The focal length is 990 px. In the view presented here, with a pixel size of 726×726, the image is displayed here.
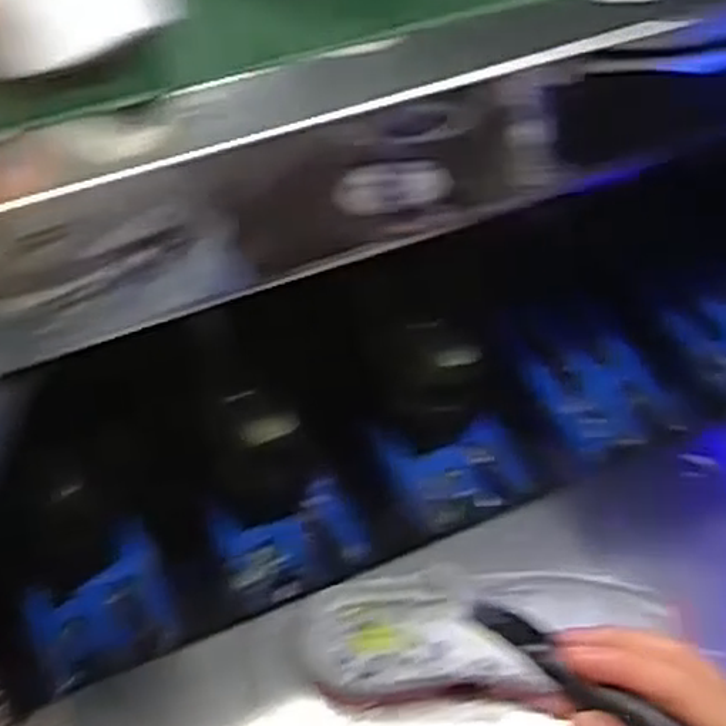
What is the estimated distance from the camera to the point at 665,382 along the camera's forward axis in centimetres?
87.0

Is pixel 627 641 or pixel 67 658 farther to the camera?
pixel 67 658

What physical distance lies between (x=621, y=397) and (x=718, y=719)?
1.547 feet

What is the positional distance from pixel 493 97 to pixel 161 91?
0.44m

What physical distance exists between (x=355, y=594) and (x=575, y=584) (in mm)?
149

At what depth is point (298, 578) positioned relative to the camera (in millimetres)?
711

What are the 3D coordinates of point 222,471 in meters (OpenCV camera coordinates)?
(-0.110, 0.086, 0.786)

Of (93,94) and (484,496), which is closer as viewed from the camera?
(93,94)

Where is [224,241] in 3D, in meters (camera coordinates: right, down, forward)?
(-0.124, -0.109, 0.921)

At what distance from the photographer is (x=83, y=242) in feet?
2.77

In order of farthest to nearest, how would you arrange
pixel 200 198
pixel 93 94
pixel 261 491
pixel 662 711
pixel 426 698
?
pixel 200 198 > pixel 261 491 > pixel 426 698 > pixel 93 94 > pixel 662 711

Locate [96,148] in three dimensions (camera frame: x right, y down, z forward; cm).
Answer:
(-12.3, -9.8, 47.8)

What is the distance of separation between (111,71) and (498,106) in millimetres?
459

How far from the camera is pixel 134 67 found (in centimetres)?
47.7

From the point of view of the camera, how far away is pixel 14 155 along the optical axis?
1.517 feet

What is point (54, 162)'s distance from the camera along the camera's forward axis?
0.47 metres

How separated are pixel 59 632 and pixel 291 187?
1.432ft

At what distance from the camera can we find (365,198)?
920 millimetres

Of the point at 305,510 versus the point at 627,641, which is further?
the point at 305,510

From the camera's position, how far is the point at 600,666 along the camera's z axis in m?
0.35

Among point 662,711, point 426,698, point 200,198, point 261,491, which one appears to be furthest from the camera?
point 200,198

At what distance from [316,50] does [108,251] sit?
1.372ft

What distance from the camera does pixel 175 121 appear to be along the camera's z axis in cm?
49.4
